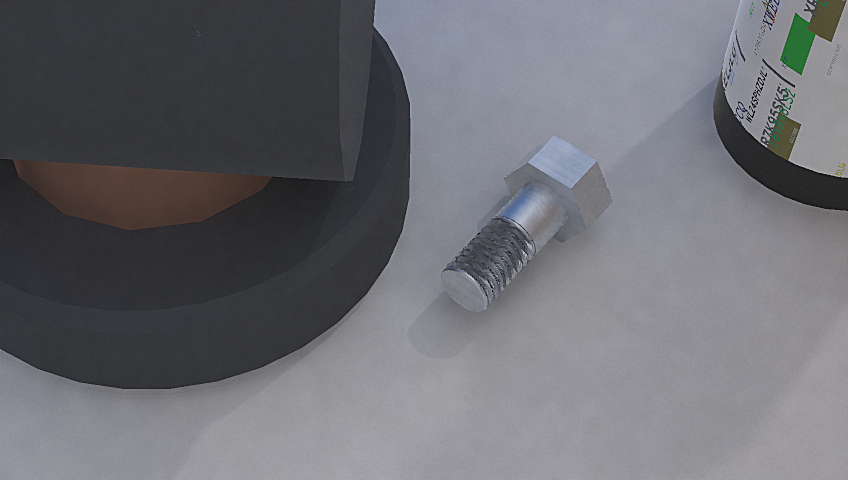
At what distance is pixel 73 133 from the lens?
0.306 m

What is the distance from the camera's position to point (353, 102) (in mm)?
329

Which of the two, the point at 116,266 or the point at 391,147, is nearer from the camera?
the point at 116,266

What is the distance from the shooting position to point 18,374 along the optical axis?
14.44 inches

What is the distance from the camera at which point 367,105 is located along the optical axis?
37.9 centimetres

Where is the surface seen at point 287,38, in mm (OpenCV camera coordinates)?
(-28, -41, 282)

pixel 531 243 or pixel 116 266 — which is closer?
pixel 116 266

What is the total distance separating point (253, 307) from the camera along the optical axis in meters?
0.343

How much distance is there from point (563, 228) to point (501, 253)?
0.091 ft

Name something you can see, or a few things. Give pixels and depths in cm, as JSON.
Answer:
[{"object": "bolt", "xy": [534, 215], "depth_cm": 37.7}]

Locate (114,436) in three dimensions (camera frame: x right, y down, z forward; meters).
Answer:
(-0.080, 0.050, 0.356)

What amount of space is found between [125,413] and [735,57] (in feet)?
0.647

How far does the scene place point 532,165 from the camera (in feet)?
1.248

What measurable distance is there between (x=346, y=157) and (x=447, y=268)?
0.061 metres

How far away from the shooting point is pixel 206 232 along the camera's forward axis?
1.155 ft

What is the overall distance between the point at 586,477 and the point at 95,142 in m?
0.147

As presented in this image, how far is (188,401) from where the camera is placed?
1.191 feet

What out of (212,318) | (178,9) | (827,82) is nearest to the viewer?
(178,9)
